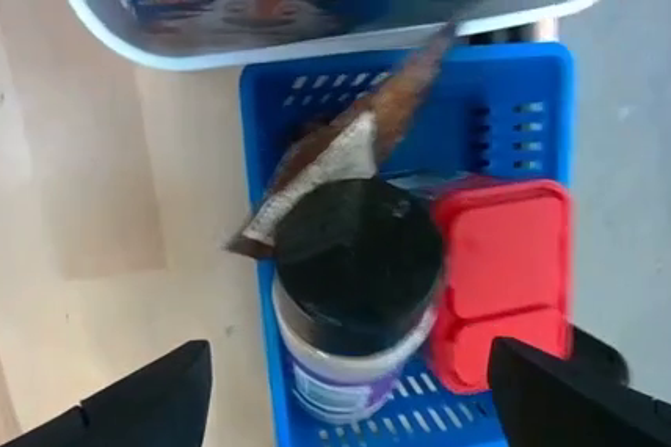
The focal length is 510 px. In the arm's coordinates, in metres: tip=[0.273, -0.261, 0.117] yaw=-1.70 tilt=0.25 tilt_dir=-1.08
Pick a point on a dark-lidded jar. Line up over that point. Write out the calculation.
Dark-lidded jar: pixel (356, 267)
Spot straight below the gripper: (345, 342)
Offset right in the picture ≈ 0.003 m
Offset up in the picture ≈ 0.018 m
Picture right, in the arm's axes = (cos(yaw), sin(yaw)) = (cos(-1.70), sin(-1.70)) = (-0.129, -0.992)
Picture up, in the arm's axes = (-sin(yaw), cos(yaw)) = (0.992, -0.129)
Move = offset right · picture right + offset up · picture up = 0.003 · (-0.129, -0.992) + 0.018 · (0.992, -0.129) = (0.017, -0.005) m
New position = tip + move = (0.273, -0.261) + (0.017, -0.005) = (0.290, -0.266) m
Length of the move = √(0.017² + (-0.005)²) = 0.018 m
Lined up before the move (within 0.02 m)? 0.018 < 0.02, so yes
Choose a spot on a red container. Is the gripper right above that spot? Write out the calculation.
Red container: pixel (500, 283)
Spot straight below the gripper: (345, 342)
Offset right in the picture ≈ 0.056 m
Offset up in the picture ≈ 0.006 m
Picture right, in the arm's axes = (cos(yaw), sin(yaw)) = (cos(-1.70), sin(-1.70)) = (-0.129, -0.992)
Picture up, in the arm's axes = (-sin(yaw), cos(yaw)) = (0.992, -0.129)
Move = offset right · picture right + offset up · picture up = 0.056 · (-0.129, -0.992) + 0.006 · (0.992, -0.129) = (-0.001, -0.056) m
New position = tip + move = (0.273, -0.261) + (-0.001, -0.056) = (0.272, -0.317) m
Length of the move = √((-0.001)² + (-0.056)²) = 0.056 m
Lined up (within 0.02 m)? 0.056 ≥ 0.02, so no
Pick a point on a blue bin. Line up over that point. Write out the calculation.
Blue bin: pixel (455, 138)
Spot straight below the gripper: (345, 342)
Offset right in the picture ≈ 0.077 m
Offset up in the picture ≈ 0.053 m
Picture right, in the arm's axes = (cos(yaw), sin(yaw)) = (cos(-1.70), sin(-1.70)) = (-0.129, -0.992)
Picture up, in the arm's axes = (-sin(yaw), cos(yaw)) = (0.992, -0.129)
Move = offset right · picture right + offset up · picture up = 0.077 · (-0.129, -0.992) + 0.053 · (0.992, -0.129) = (0.043, -0.083) m
New position = tip + move = (0.273, -0.261) + (0.043, -0.083) = (0.316, -0.344) m
Length of the move = √(0.043² + (-0.083)²) = 0.093 m
Lined up before the move (within 0.02 m)? 0.093 ≥ 0.02, so no
